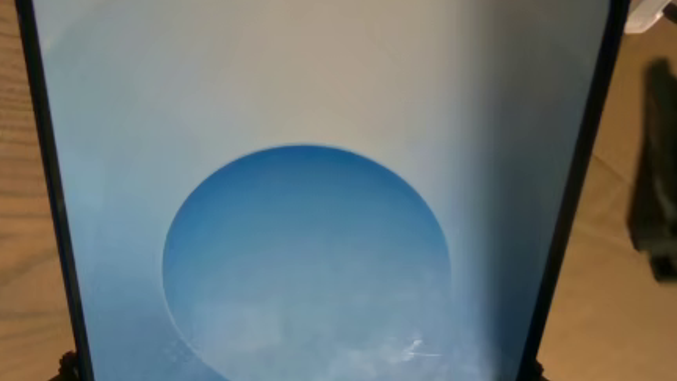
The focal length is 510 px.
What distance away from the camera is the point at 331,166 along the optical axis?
71mm

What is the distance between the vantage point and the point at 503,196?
72 millimetres

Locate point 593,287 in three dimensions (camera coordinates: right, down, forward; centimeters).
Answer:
(38.9, 15.0, 79.5)

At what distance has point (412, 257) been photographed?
7.5 cm

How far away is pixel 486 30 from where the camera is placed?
66 mm

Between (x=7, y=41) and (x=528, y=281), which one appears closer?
(x=528, y=281)

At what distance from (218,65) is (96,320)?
0.146ft

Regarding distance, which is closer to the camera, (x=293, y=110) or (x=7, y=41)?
(x=293, y=110)

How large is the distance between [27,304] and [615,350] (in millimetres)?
840

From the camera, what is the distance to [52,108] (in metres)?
0.067

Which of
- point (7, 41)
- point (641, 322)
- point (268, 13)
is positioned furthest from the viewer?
point (641, 322)

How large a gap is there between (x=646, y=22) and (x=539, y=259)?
1.375 ft

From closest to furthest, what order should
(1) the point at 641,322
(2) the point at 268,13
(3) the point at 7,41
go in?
(2) the point at 268,13 < (3) the point at 7,41 < (1) the point at 641,322

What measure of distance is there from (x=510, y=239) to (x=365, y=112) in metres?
0.027

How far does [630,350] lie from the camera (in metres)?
0.800

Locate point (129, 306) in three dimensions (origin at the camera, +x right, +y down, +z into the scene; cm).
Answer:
(-3.3, 1.8, 7.6)

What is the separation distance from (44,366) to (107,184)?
0.274 metres

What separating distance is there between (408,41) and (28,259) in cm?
19.9

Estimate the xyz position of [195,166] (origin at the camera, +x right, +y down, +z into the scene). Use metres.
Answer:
(-0.020, -0.003, 0.070)

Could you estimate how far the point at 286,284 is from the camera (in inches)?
3.02

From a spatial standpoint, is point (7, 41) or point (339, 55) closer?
point (339, 55)

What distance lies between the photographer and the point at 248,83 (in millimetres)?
67

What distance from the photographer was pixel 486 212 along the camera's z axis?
2.86 inches
